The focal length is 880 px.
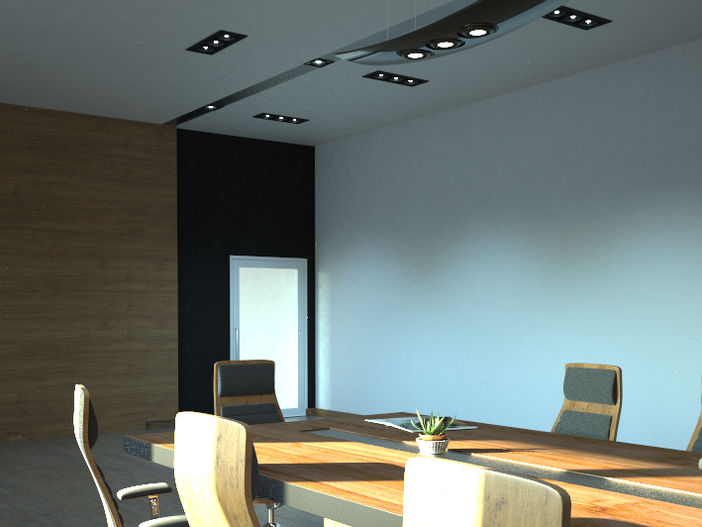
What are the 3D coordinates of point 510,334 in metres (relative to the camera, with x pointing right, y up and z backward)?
(1.67, -0.75, -9.23)

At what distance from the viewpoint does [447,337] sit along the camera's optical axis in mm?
10007

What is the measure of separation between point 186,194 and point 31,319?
2516mm

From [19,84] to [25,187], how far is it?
4.25 feet

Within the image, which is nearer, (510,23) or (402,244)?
(510,23)

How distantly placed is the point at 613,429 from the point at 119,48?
543 centimetres

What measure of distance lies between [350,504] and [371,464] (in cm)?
70

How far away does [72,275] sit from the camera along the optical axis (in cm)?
1002

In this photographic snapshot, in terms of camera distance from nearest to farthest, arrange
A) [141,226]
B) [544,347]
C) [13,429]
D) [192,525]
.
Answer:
[192,525], [544,347], [13,429], [141,226]

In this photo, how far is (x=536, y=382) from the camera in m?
8.92

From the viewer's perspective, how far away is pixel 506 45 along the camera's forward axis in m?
7.80

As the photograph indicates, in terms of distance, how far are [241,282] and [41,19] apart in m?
5.07

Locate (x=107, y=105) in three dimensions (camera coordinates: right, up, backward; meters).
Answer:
(-2.70, 1.74, -9.84)

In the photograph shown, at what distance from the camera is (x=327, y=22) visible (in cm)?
716

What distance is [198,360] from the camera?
11031 millimetres

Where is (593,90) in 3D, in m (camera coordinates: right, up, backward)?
(2.29, 1.62, -8.53)

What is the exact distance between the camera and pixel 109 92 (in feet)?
30.4

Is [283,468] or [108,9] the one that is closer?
[283,468]

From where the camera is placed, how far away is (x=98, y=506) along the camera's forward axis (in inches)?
244

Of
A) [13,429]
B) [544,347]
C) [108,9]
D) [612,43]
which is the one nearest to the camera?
[108,9]

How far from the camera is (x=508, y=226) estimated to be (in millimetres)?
9324

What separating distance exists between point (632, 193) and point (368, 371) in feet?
14.1

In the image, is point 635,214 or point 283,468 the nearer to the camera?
point 283,468
